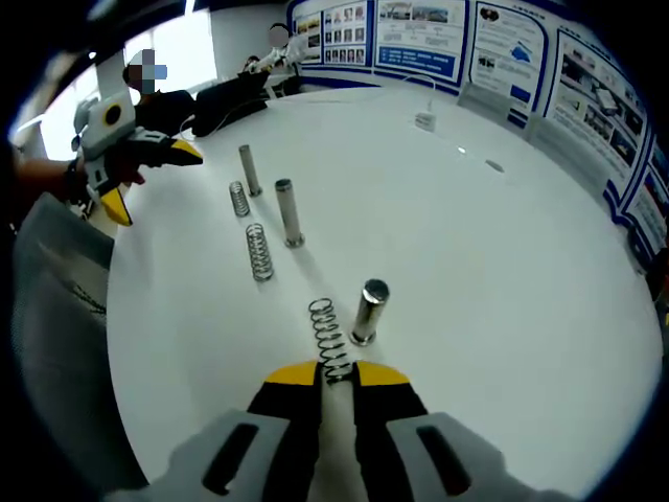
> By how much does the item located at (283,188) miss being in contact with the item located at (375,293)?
0.083 m.
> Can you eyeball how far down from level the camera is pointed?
50 deg.
